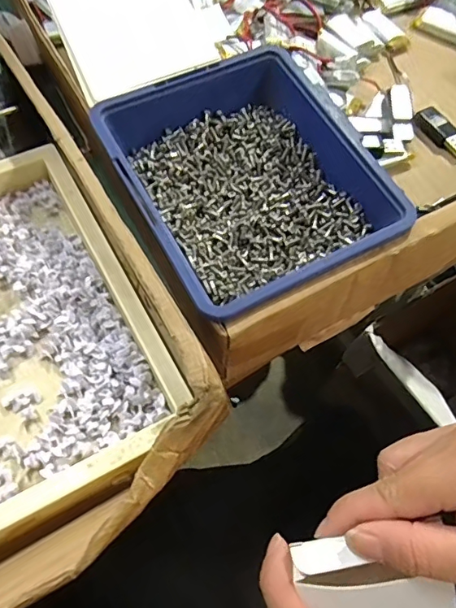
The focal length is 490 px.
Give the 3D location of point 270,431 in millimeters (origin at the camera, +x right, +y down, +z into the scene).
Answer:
(87, 262, 997)

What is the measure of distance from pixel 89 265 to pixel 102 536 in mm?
142

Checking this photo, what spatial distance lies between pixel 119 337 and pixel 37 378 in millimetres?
46

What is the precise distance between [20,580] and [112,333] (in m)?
0.116

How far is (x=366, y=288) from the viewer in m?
0.253

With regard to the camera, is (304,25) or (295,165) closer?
(295,165)

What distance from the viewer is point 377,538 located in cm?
20.6

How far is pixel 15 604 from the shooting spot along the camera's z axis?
0.590ft

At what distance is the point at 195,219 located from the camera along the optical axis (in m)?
0.269

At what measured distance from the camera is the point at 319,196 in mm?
275

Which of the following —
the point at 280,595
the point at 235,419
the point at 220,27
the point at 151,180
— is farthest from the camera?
the point at 235,419

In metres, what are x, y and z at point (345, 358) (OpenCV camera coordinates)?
(0.193, 0.090, 0.796)

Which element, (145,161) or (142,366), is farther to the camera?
(145,161)

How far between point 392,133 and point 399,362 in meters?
0.416

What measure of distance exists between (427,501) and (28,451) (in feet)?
0.587

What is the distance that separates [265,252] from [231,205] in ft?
0.125

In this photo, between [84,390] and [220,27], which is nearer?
[84,390]

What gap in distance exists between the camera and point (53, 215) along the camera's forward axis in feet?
0.963

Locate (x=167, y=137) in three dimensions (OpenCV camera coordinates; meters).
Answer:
(-0.035, -0.096, 0.281)

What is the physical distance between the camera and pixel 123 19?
13.93 inches

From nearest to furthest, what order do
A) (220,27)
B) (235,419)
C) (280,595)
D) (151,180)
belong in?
1. (280,595)
2. (151,180)
3. (220,27)
4. (235,419)

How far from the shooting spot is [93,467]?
0.682 ft

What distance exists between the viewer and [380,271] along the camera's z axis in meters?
0.248
